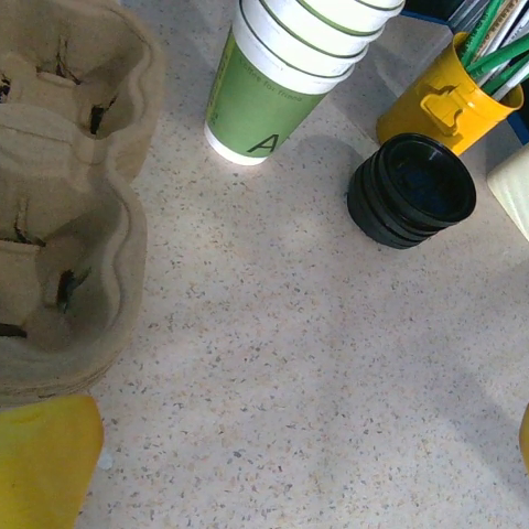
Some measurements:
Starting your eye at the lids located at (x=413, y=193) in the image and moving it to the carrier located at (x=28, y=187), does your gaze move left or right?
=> left
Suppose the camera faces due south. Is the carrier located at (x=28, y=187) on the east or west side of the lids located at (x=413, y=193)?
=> east
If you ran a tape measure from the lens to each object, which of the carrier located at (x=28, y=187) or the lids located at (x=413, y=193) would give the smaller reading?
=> the carrier
